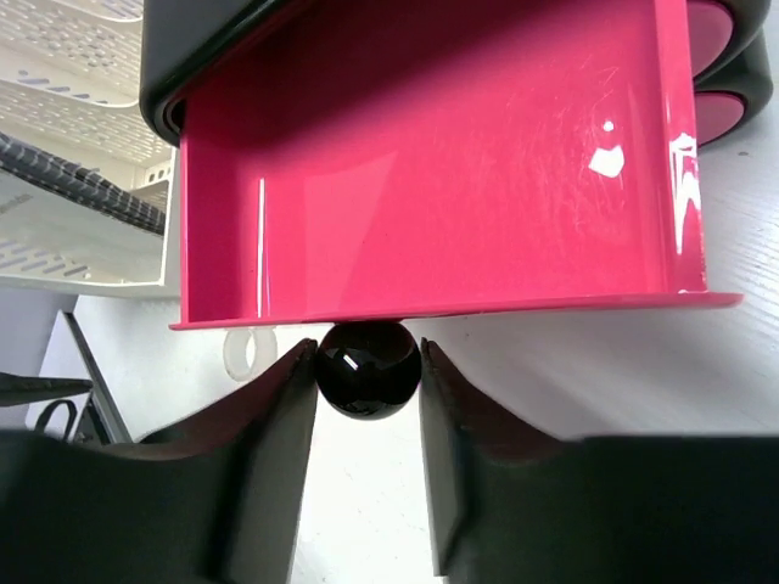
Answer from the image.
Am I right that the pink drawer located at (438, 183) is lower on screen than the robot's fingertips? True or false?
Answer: False.
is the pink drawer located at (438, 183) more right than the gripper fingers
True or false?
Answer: true
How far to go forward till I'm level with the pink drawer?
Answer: 4.2 centimetres.
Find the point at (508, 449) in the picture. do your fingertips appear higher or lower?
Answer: Higher.
